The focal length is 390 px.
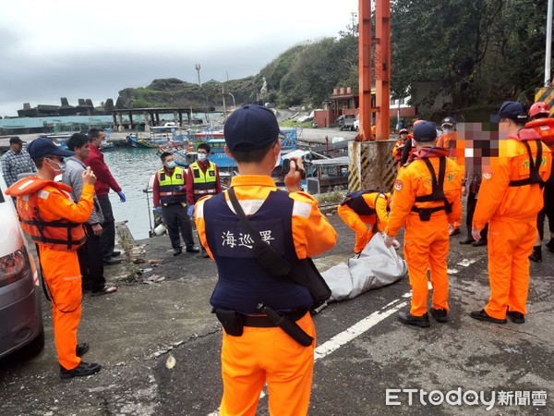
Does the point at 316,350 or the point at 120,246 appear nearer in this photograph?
the point at 316,350

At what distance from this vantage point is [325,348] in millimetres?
3391

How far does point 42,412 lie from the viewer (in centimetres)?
276

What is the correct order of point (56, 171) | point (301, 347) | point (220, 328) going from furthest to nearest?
point (220, 328) → point (56, 171) → point (301, 347)

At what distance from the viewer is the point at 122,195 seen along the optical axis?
6.45 m

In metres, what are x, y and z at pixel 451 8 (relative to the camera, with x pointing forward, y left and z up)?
(23.62, -10.44, 11.94)

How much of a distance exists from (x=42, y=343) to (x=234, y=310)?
8.92 ft

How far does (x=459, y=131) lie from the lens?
4.04 m

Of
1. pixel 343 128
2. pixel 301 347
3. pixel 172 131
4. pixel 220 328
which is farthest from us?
pixel 172 131

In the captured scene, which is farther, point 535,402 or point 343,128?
point 343,128

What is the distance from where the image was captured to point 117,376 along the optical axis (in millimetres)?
3150

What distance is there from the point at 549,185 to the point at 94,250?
615cm

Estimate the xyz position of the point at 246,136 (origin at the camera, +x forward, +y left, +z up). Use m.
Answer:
(1.68, 0.13, 0.31)

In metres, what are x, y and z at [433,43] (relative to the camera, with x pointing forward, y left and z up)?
(24.36, -9.68, 10.14)

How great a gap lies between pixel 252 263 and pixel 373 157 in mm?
7421

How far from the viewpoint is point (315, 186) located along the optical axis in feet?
45.3

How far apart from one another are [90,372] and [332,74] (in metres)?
55.3

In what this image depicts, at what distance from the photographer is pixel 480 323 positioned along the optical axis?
12.3 feet

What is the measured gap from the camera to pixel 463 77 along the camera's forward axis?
2655 centimetres

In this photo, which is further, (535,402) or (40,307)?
(40,307)

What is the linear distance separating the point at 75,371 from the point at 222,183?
638 inches

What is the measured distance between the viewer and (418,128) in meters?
3.71

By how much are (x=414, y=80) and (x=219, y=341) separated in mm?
26689
